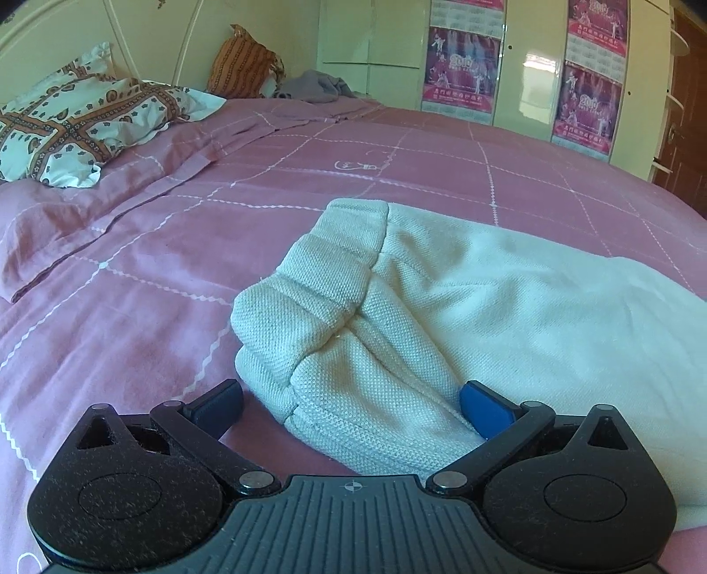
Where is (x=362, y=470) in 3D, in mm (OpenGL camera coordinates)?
(3, -59, -109)

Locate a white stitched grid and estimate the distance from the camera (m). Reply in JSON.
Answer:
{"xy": [104, 265], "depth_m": 0.211}

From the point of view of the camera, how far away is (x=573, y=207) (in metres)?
0.386

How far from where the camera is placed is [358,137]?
54.4 centimetres

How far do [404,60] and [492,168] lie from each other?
1455 millimetres

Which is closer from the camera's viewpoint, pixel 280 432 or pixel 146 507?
pixel 146 507

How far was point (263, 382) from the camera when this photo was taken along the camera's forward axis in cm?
12.5

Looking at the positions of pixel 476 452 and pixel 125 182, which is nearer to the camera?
pixel 476 452

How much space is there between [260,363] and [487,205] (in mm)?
332

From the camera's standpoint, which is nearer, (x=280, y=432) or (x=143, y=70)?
(x=280, y=432)

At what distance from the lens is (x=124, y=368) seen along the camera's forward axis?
0.455 feet

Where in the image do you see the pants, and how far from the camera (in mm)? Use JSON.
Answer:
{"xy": [508, 300], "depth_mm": 179}

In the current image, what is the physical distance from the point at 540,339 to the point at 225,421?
0.526ft

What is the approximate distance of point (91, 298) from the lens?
0.182 metres

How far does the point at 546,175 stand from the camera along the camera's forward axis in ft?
1.578

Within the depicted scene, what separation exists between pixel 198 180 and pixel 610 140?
207.2cm

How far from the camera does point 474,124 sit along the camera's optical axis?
3.365 ft

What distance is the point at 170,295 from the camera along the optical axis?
0.617 ft

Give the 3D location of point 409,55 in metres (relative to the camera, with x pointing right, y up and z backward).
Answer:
(0.300, 1.344, -1.387)
